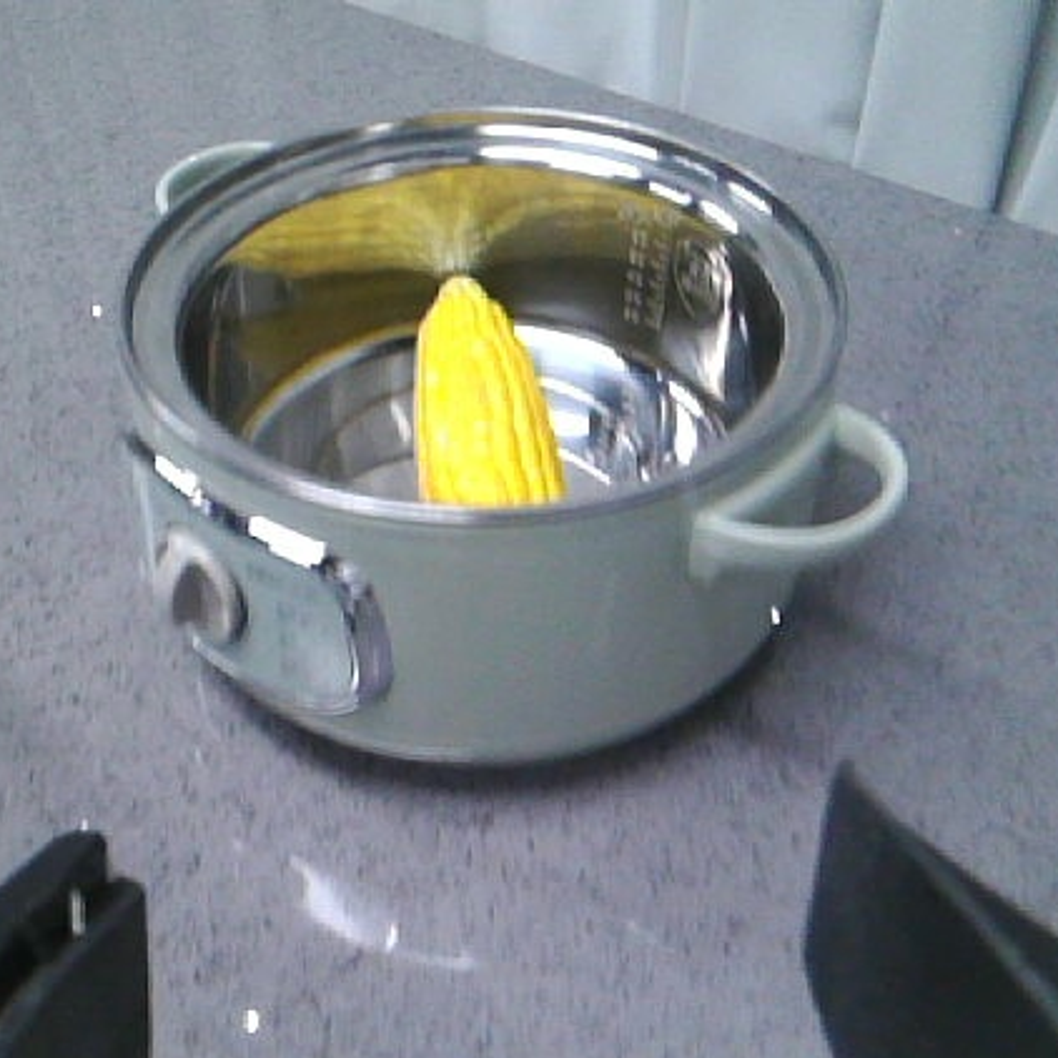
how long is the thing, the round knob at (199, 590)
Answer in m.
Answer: 0.036 meters.
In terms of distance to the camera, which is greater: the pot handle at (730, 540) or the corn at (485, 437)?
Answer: The corn.
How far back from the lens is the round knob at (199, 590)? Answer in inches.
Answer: 14.8 inches.
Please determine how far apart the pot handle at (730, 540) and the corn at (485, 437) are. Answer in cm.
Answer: 10.5 centimeters.
